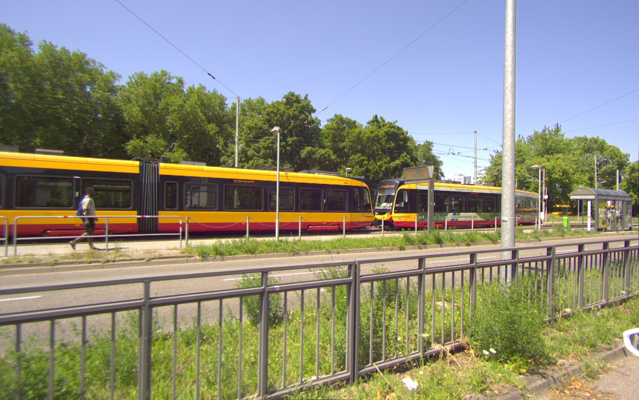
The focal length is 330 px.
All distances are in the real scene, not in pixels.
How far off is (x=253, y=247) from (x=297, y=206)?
776cm

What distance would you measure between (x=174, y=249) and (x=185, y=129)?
4715 cm

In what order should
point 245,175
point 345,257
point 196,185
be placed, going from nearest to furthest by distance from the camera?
point 345,257
point 245,175
point 196,185

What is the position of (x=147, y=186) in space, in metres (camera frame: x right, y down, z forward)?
(-7.83, -0.71, 14.74)

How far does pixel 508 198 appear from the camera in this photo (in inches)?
175

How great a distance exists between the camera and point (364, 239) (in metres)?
12.8

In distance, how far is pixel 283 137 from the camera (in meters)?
40.8

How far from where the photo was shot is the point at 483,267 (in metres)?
8.37

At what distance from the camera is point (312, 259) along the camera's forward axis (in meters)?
9.98

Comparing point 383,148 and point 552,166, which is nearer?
point 383,148

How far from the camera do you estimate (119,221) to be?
14054 mm

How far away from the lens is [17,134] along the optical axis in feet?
134

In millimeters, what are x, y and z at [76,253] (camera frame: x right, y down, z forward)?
(-6437, 1296, 8598)

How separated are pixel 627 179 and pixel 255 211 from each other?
280 ft

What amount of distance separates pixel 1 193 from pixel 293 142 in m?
38.0

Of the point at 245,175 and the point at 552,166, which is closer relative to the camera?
the point at 245,175

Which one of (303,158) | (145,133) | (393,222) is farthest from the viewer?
(145,133)

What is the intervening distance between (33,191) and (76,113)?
39.6 meters

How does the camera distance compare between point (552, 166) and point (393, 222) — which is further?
point (552, 166)

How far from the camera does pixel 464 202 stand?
25.0 meters

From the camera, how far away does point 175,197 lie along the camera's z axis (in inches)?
597

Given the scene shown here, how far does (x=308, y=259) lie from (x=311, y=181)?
944cm

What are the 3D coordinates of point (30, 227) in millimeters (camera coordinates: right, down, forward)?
(-11267, 945, 12664)
